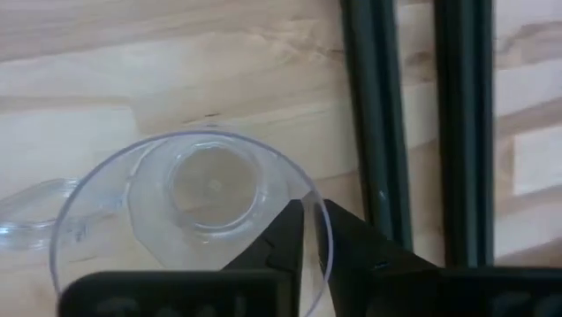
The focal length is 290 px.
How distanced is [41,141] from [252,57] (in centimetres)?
11.1

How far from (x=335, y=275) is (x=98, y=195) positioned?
0.124 meters

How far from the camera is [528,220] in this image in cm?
20.5

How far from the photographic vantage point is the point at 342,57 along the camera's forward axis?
15.8 centimetres

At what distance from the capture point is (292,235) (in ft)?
0.244

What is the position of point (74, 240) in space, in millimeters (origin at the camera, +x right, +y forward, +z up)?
(-106, 146, -42)

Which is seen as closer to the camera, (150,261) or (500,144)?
(150,261)

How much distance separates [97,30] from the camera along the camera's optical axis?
134 mm

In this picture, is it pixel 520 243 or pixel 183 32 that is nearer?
pixel 183 32

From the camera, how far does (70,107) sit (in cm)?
13.8

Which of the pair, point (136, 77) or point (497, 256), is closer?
point (136, 77)

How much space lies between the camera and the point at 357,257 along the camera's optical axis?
0.223ft

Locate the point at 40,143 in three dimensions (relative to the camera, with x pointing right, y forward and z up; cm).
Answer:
(-11.7, 13.8, 0.7)

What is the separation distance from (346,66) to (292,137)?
50 mm

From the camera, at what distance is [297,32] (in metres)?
0.151

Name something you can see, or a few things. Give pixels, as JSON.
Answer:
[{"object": "clear cup", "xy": [189, 207]}]

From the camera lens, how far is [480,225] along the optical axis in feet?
0.587

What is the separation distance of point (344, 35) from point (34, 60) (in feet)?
0.498
